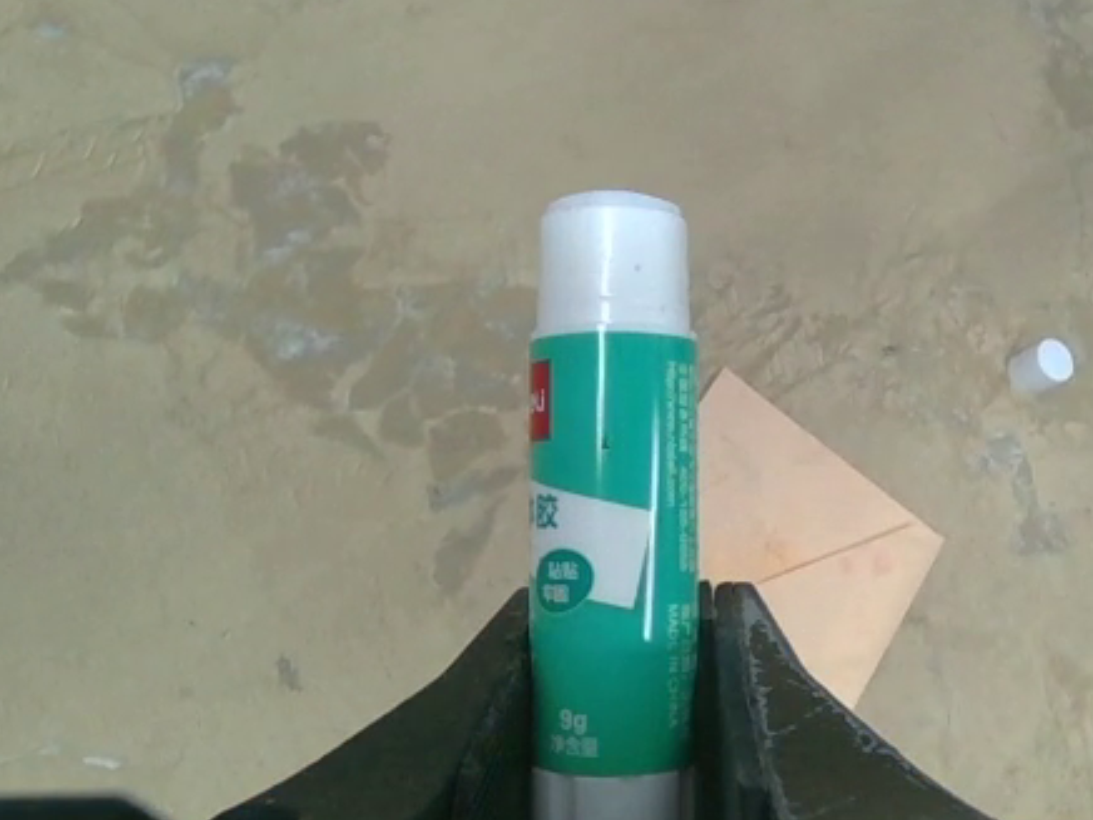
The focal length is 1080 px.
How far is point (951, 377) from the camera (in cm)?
46.5
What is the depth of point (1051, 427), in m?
0.480
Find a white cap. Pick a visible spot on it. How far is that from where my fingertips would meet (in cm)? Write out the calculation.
Where the fingertips would meet: pixel (642, 600), depth ~ 14.8 cm
White cap: pixel (615, 277), depth ~ 11.7 cm
Ahead = object depth - fingertip depth = 11.7 - 14.8 = -3.1 cm
Right of the fingertips ~ -0.1 cm
Down from the fingertips ~ -4.0 cm
Total distance = sqrt(ahead**2 + right**2 + down**2) = sqrt((-3.1)**2 + (-0.1)**2 + (-4.0)**2) = 5.1 cm
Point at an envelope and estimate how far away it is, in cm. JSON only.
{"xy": [805, 532], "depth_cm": 41.0}
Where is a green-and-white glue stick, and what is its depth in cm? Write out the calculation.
Pixel: (615, 352)
Edge pixels: (535, 539), (695, 539)
Apparent size = 695 - 535 = 160 px
True size ~ 1.7 cm
Depth = focal length * true size / apparent size = 1080 * 1.7 / 160 = 11.5 cm
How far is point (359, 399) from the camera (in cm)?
36.0
